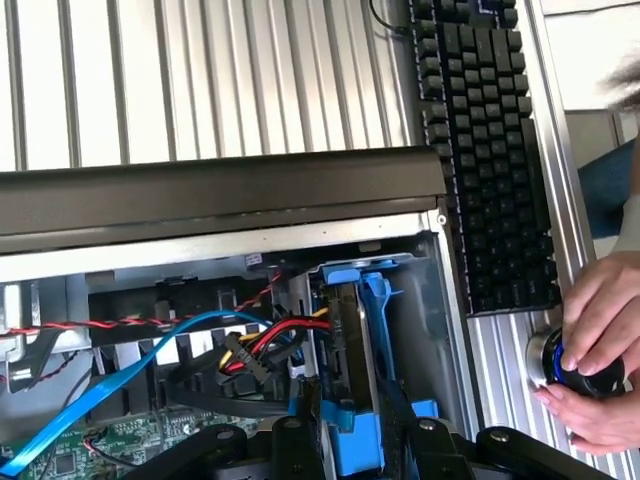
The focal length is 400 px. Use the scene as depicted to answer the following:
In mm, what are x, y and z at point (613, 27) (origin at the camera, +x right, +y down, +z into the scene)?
(480, -354, 636)

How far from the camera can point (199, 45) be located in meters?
0.365

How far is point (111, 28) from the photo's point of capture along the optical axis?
351 millimetres

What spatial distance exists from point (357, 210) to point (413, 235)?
0.108 ft

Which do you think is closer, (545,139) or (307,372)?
(307,372)

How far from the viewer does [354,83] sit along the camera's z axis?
1.287ft

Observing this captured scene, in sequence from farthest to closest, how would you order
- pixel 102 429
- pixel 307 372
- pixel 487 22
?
pixel 487 22 > pixel 102 429 > pixel 307 372

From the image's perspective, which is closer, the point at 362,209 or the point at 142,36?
the point at 362,209

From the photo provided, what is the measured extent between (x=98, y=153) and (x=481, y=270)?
0.349m

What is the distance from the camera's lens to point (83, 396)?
0.182 m

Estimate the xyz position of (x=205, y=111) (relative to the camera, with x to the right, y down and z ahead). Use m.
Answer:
(-0.104, -0.121, 0.358)

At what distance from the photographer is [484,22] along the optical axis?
406mm

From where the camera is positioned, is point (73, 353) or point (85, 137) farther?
point (85, 137)

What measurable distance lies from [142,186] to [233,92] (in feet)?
0.740

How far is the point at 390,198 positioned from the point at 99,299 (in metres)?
0.172

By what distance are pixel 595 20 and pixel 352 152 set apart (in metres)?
0.685

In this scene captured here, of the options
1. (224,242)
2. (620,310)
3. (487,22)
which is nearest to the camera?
(224,242)

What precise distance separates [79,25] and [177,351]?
1.015ft

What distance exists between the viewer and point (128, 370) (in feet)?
0.618

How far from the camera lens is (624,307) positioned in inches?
12.22

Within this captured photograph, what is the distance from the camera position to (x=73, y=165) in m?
0.328

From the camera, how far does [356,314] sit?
0.201m

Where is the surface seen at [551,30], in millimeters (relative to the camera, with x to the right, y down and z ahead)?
(361, -333, 605)
